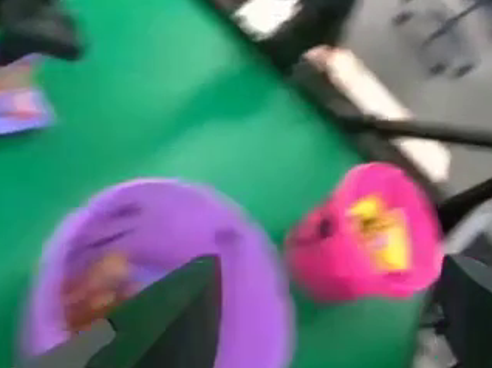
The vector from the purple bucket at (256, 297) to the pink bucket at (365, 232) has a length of 6.9 inches.
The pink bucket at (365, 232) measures 7.0 inches across.
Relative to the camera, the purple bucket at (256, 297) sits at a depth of 15.6 inches.
